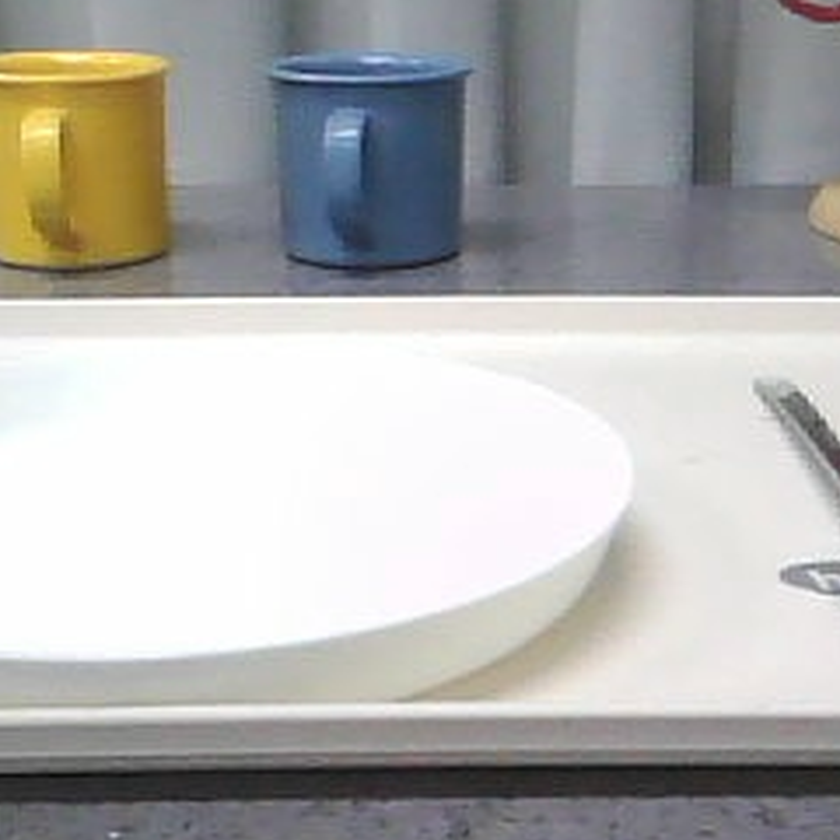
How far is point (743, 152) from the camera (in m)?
0.795
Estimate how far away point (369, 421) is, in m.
0.423
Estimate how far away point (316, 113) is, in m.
0.593
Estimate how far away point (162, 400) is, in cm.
42.6
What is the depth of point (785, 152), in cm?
77.8
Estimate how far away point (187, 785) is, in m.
0.275
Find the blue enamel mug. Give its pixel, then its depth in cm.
(369, 138), 59.2 cm
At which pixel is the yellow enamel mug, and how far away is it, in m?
(68, 141), 0.589 m
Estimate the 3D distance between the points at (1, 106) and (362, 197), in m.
0.127
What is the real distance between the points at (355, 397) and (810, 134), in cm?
42.1
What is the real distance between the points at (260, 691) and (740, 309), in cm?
28.0
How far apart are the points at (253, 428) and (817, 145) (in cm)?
43.4
